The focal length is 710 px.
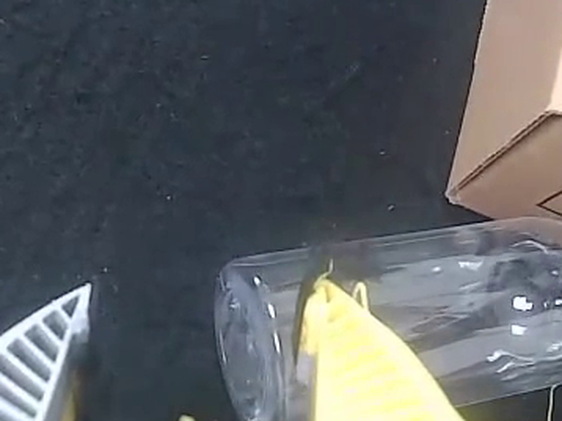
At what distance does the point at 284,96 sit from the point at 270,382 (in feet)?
0.34

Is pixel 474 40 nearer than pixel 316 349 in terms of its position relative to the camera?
No

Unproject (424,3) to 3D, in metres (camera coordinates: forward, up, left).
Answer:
(0.256, 0.071, -0.049)

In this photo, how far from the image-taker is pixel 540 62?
0.625ft

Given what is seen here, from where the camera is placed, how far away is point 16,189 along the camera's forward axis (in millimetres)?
189

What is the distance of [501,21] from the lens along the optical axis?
0.23 meters

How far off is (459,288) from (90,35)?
5.09 inches

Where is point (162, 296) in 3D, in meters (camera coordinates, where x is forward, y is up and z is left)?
(0.188, -0.023, 0.031)

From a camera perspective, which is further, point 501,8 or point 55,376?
point 501,8

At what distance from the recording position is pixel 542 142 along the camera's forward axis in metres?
0.18

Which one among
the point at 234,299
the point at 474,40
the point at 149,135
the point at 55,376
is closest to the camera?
the point at 55,376

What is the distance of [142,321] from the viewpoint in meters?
0.18

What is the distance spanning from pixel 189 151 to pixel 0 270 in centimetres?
6.4

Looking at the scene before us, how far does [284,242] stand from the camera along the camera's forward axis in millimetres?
205

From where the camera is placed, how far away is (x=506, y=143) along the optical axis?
19.0 cm

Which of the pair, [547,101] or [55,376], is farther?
[547,101]

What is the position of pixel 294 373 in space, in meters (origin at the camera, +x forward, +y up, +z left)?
(0.145, -0.032, -0.003)

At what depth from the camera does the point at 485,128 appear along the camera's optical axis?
20.9cm

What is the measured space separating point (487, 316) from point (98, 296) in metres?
0.10

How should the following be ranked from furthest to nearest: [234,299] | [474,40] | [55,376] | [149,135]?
[474,40]
[149,135]
[234,299]
[55,376]

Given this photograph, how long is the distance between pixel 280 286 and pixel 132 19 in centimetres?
10.9

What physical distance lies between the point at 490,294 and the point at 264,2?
12.1 centimetres

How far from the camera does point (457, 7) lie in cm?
26.0
